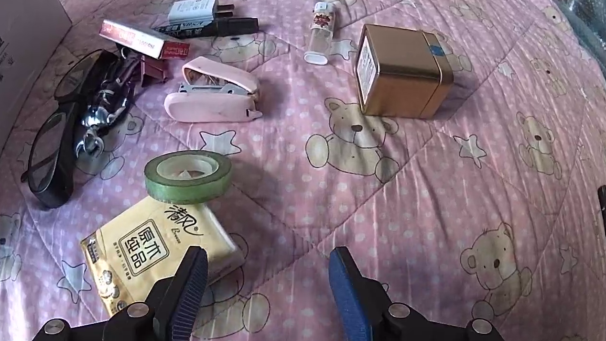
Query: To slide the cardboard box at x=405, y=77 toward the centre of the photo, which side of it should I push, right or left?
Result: Right.
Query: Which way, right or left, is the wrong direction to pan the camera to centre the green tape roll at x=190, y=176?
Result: Right.
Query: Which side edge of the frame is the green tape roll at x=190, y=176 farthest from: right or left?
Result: Right.
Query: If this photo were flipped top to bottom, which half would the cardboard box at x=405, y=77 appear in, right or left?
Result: Right.
